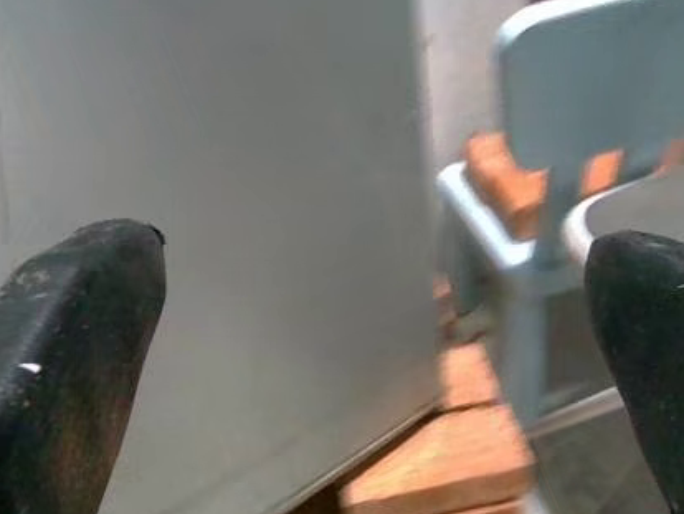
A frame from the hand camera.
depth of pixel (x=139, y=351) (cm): 9.3
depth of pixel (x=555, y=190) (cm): 72.0
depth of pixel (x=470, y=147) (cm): 94.9
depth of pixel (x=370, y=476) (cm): 73.5
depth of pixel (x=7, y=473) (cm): 6.1
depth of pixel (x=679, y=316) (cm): 7.9
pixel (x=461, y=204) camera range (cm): 89.4
